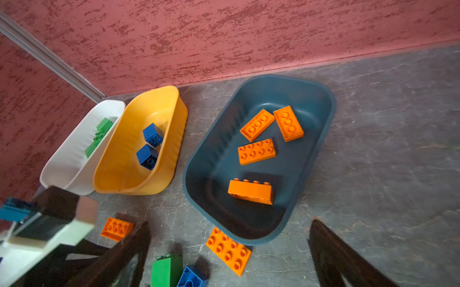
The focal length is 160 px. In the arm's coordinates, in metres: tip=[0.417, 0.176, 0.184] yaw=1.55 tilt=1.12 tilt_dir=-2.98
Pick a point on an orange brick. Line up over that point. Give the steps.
Orange brick: pixel (232, 252)
Spot straight below the gripper: (260, 245)
Offset right in the image ≈ -0.051 m
Offset up in the image ≈ -0.003 m
Image right, in the arm's axes = (cos(yaw), sin(yaw)) = (cos(1.55), sin(1.55)) = (0.021, 1.000)
Image up, in the arm's axes = (-sin(yaw), cos(yaw)) = (-1.000, 0.021)
Move = offset right × image right + offset up × image up = -0.051 × (0.021, 1.000) + (-0.003) × (-1.000, 0.021) = (0.002, -0.051) m
Goal = tip + move = (0.417, 0.176) + (0.002, -0.051) = (0.419, 0.125) m
Length of the move = √(0.002² + (-0.051)²) = 0.051 m
Lined up before the move (within 0.02 m)? 0.051 ≥ 0.02, so no
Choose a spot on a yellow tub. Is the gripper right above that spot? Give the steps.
Yellow tub: pixel (158, 107)
Spot straight below the gripper: (260, 245)
Offset right in the image ≈ -0.247 m
Offset up in the image ≈ 0.317 m
Image right, in the arm's axes = (cos(yaw), sin(yaw)) = (cos(1.55), sin(1.55)) = (0.021, 1.000)
Image up, in the arm's axes = (-sin(yaw), cos(yaw)) = (-1.000, 0.021)
Move = offset right × image right + offset up × image up = -0.247 × (0.021, 1.000) + 0.317 × (-1.000, 0.021) = (-0.322, -0.240) m
Goal = tip + move = (0.417, 0.176) + (-0.322, -0.240) = (0.095, -0.064) m
Length of the move = √((-0.322)² + (-0.240)²) = 0.402 m
Lined up (within 0.02 m)? 0.402 ≥ 0.02, so no
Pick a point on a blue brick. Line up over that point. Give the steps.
Blue brick: pixel (152, 132)
Spot straight below the gripper: (260, 245)
Offset right in the image ≈ -0.228 m
Offset up in the image ≈ 0.220 m
Image right, in the arm's axes = (cos(yaw), sin(yaw)) = (cos(1.55), sin(1.55)) = (0.021, 1.000)
Image up, in the arm's axes = (-sin(yaw), cos(yaw)) = (-1.000, 0.021)
Move = offset right × image right + offset up × image up = -0.228 × (0.021, 1.000) + 0.220 × (-1.000, 0.021) = (-0.225, -0.223) m
Goal = tip + move = (0.417, 0.176) + (-0.225, -0.223) = (0.192, -0.047) m
Length of the move = √((-0.225)² + (-0.223)²) = 0.317 m
Lined up before the move (within 0.02 m)? 0.317 ≥ 0.02, so no
